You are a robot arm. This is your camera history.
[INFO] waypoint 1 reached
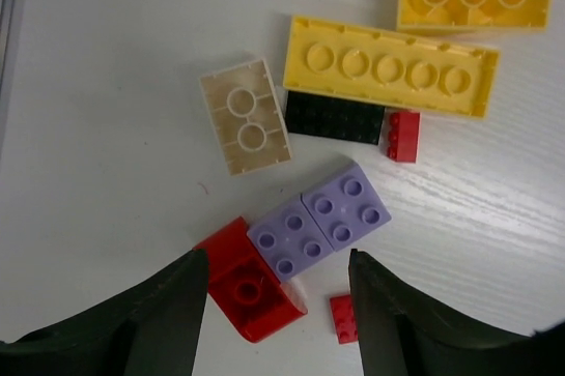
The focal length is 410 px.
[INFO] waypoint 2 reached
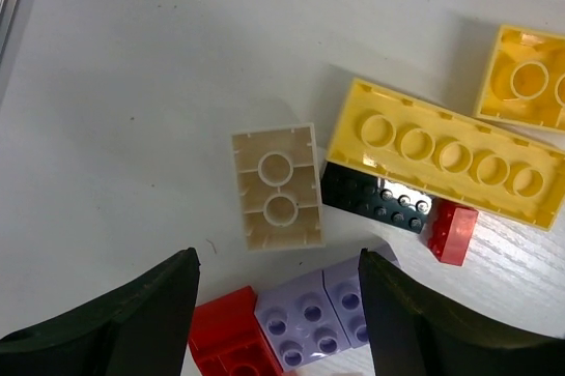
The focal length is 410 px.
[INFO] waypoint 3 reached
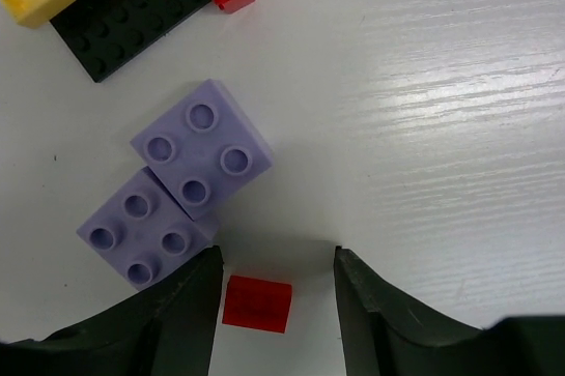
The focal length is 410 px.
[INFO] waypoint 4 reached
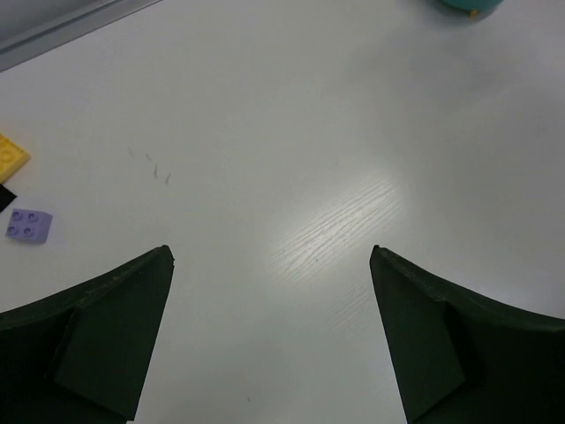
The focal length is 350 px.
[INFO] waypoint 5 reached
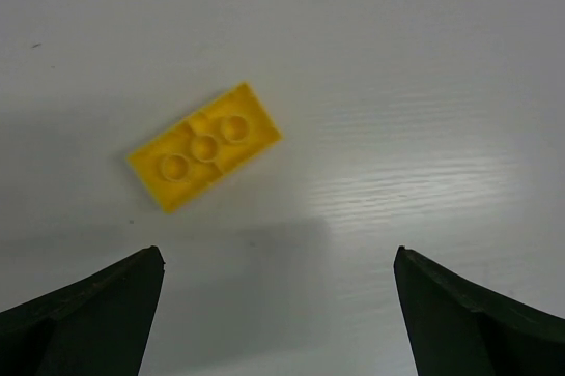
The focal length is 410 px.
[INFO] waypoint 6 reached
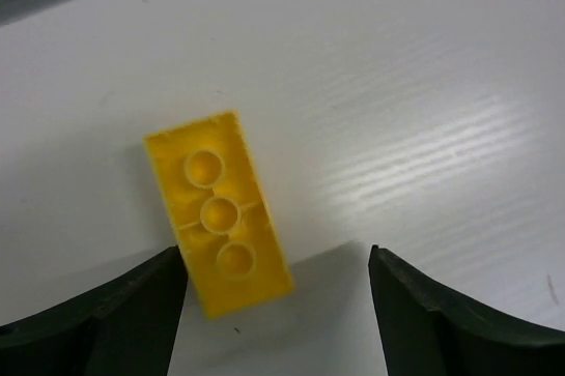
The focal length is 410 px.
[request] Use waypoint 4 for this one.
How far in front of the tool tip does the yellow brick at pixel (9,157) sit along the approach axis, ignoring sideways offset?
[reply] 21.7 cm
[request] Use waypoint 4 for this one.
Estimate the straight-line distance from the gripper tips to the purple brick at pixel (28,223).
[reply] 34.1 cm
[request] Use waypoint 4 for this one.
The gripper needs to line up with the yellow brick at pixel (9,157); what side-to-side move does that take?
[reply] 30.3 cm to the left
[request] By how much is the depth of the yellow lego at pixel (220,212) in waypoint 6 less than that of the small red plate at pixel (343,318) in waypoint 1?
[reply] 8.8 cm
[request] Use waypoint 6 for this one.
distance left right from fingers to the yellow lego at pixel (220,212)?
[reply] 1.7 cm to the left
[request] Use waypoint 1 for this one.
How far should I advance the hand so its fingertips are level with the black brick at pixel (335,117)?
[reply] 7.8 cm
